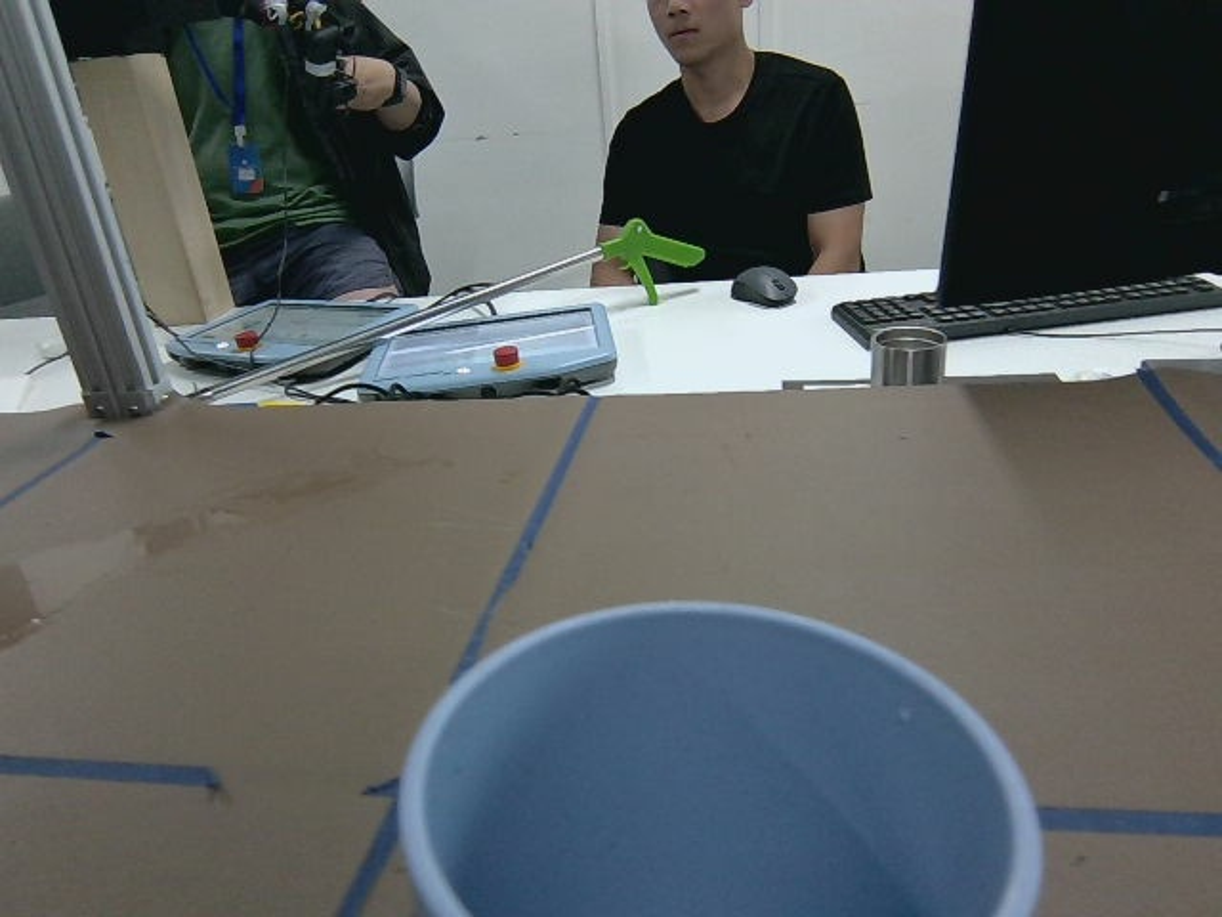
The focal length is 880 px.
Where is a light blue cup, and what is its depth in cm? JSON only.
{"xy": [541, 801], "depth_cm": 16.5}
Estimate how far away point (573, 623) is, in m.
0.167
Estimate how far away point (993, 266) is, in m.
0.691
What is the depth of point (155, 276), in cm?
138.4
